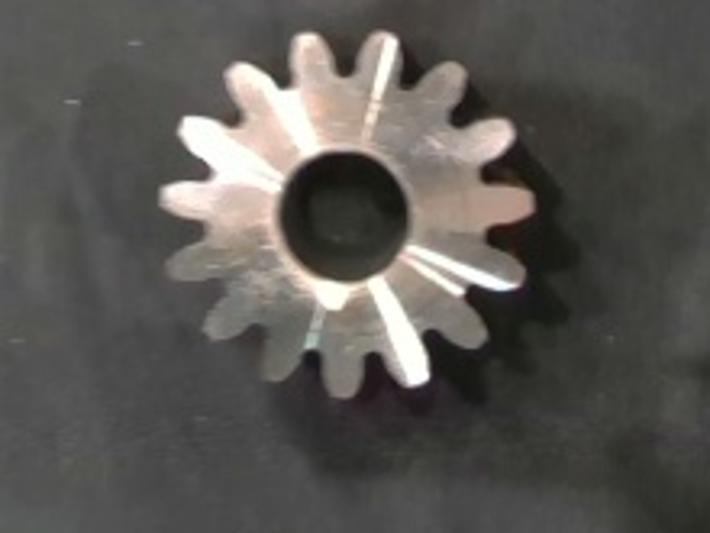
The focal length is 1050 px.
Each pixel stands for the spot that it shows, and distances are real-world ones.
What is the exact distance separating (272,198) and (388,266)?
0.017 meters

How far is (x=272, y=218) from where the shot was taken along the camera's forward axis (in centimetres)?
13.4

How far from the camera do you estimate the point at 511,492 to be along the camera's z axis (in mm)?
150

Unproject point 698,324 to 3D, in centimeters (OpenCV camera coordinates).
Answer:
(4.6, 0.8, 14.4)

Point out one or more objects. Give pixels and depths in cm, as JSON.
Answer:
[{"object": "loose planetary gear", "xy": [346, 211], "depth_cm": 13.7}]

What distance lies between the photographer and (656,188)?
5.52 inches

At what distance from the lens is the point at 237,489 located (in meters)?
0.152

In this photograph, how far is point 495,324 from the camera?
145 millimetres

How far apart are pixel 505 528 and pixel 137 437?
0.054 m

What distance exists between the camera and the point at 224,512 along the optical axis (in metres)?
0.153

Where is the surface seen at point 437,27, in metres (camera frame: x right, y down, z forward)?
(0.011, -0.031, 0.137)

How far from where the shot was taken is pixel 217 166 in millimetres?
134

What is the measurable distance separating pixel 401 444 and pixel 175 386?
0.033 m

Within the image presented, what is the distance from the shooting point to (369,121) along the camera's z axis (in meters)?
0.131

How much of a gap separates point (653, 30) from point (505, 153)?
24 millimetres
